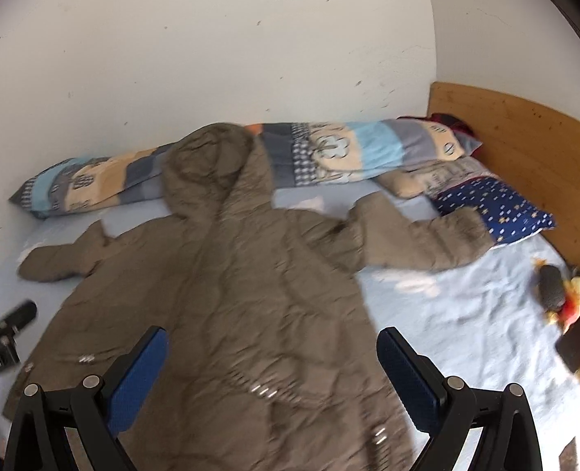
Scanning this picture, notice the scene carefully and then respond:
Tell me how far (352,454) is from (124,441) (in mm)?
221

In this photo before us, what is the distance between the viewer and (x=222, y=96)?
0.969m

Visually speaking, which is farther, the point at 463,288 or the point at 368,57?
the point at 368,57

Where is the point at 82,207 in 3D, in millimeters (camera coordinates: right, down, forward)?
(-731, -116, 657)

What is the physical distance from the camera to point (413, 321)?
311 millimetres

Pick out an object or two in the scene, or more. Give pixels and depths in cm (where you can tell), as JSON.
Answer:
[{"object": "brown quilted hooded coat", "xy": [236, 300], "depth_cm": 31.7}, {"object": "long patchwork bolster pillow", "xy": [338, 157], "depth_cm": 66.3}, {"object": "headboard", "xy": [522, 136]}, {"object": "yellow-red stuffed toy", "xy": [579, 300]}]

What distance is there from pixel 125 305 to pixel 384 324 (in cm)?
37.4

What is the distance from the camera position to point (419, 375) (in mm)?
67

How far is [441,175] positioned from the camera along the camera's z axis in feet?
2.220

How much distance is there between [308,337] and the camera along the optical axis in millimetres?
266

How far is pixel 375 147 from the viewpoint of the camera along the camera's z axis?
64.1 cm

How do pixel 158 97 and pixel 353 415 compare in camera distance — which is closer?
pixel 353 415

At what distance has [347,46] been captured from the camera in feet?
2.875

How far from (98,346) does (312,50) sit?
4.008 feet

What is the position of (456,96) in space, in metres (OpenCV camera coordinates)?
(0.752, -0.634, 0.805)

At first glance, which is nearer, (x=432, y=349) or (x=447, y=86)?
(x=432, y=349)

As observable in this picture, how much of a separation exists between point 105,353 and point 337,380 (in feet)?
0.933

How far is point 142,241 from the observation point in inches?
18.00
